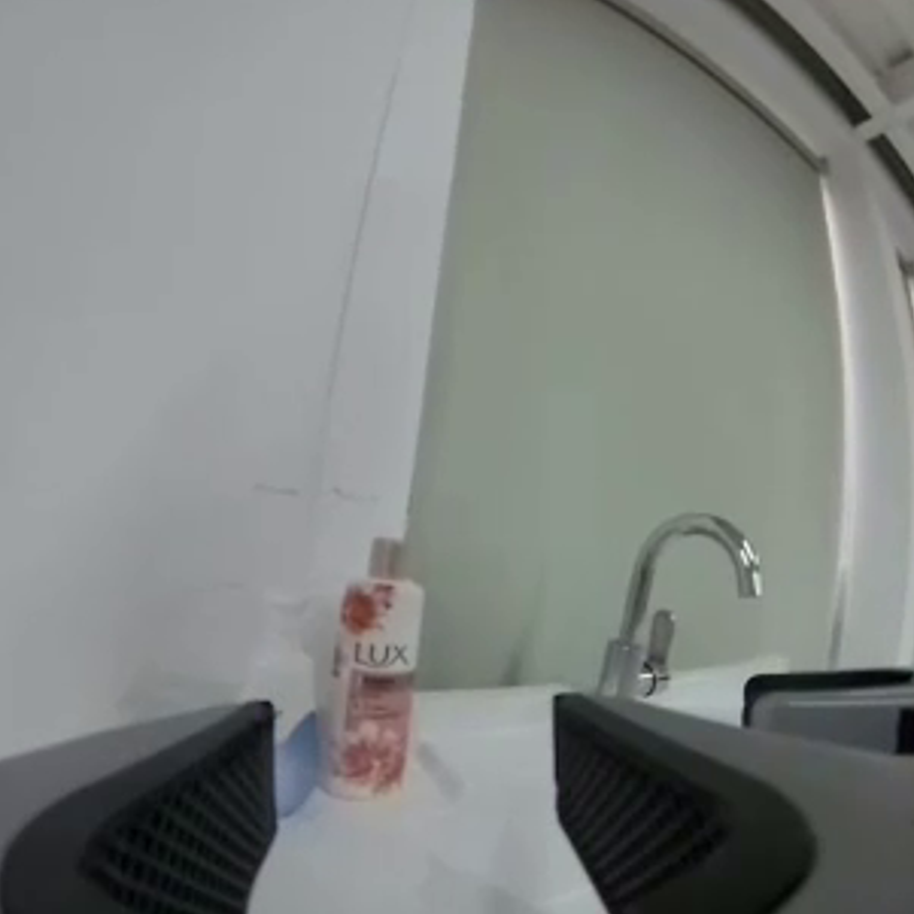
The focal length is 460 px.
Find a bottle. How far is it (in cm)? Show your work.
Position in the image: (371, 712)
Edges: (336, 665), (414, 672)
Span in the image = sqrt((414 - 336)^2 + (672 - 665)^2) = 78 px
True span: about 6.1 cm
Depth = focal length * true span / span in the image = 460 * 6.1 / 78 = 36.0 cm
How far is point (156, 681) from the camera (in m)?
0.366
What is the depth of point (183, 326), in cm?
39.1
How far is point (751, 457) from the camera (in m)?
0.865
